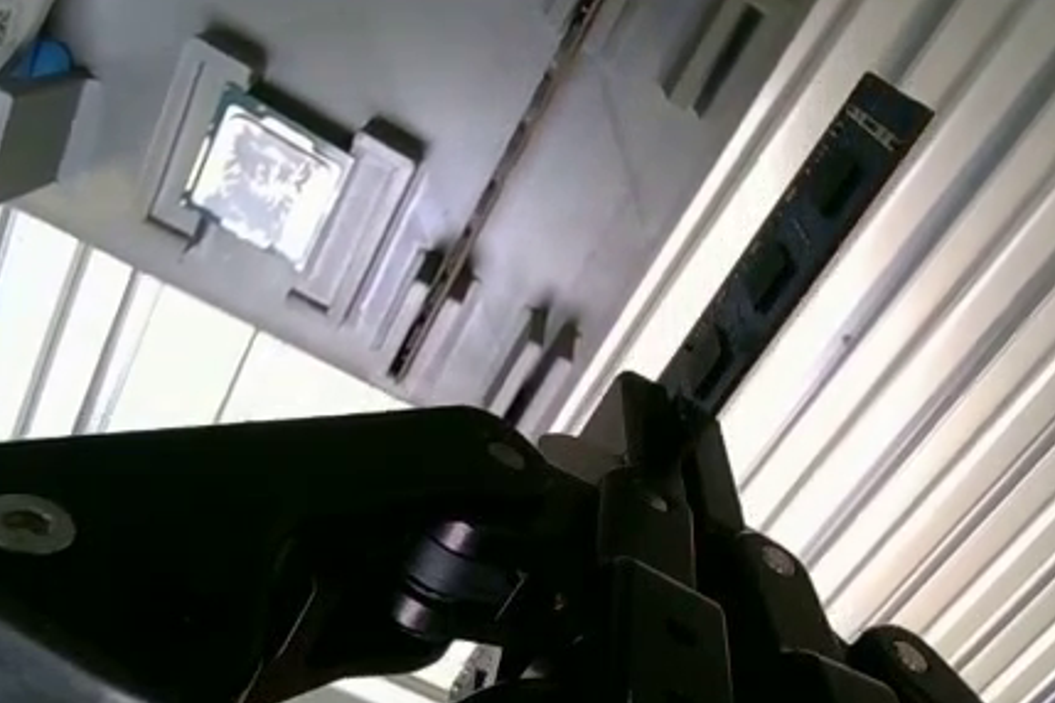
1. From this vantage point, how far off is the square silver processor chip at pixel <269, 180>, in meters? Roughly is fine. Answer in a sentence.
The square silver processor chip at pixel <269, 180> appears at a camera distance of 0.26 m.
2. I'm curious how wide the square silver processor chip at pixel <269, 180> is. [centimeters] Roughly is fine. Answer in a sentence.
The physical width of the square silver processor chip at pixel <269, 180> comes out to 4 cm.
